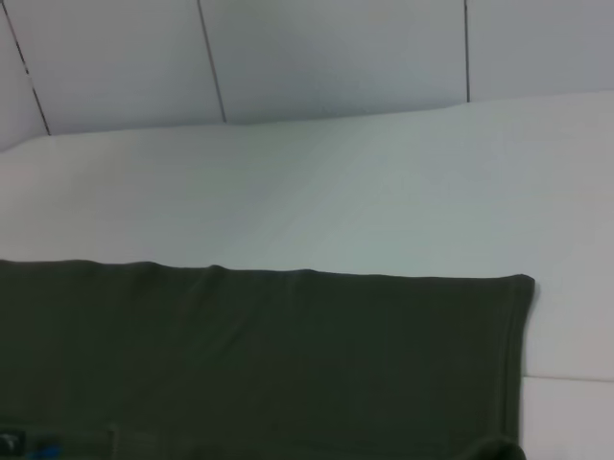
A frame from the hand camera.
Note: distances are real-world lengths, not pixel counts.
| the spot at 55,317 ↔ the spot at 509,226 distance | 0.387m |
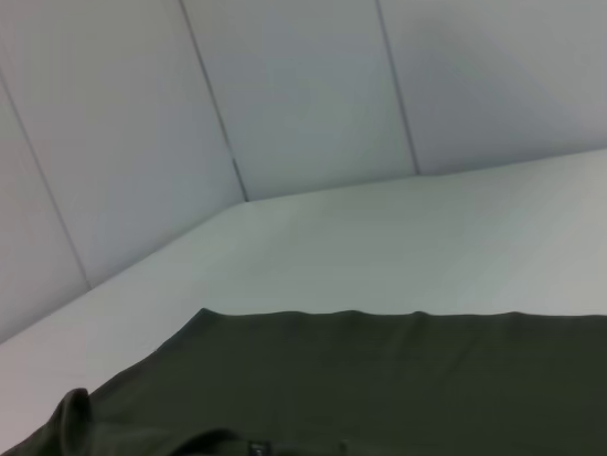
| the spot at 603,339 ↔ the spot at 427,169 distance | 0.624m |
